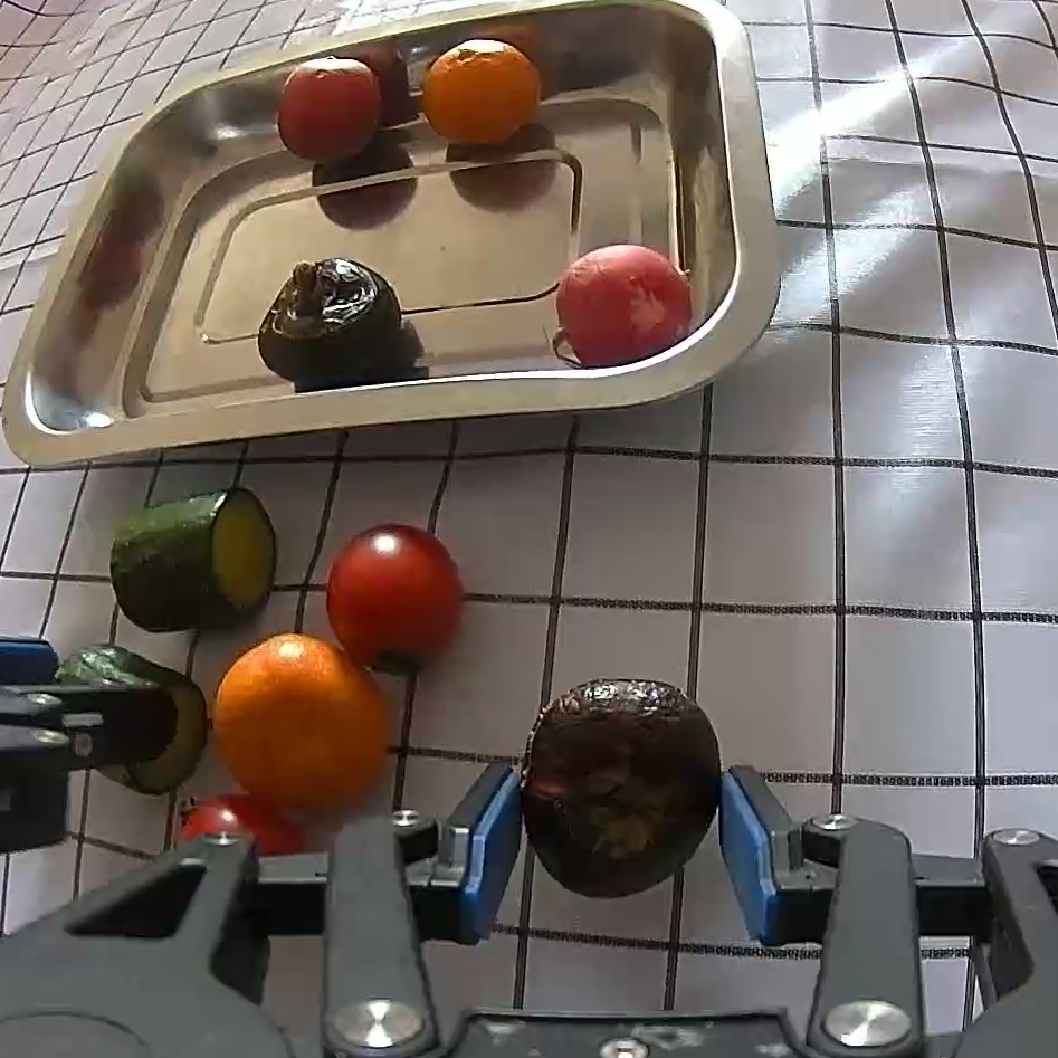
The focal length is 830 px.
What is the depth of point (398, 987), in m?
0.06
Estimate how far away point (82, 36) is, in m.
0.39
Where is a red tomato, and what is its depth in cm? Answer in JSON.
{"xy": [393, 581], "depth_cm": 18.7}
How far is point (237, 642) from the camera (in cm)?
21.8
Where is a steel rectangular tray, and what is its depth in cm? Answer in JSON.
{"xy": [139, 354], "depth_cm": 26.1}
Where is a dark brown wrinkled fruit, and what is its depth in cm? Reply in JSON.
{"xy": [622, 758], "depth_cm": 14.0}
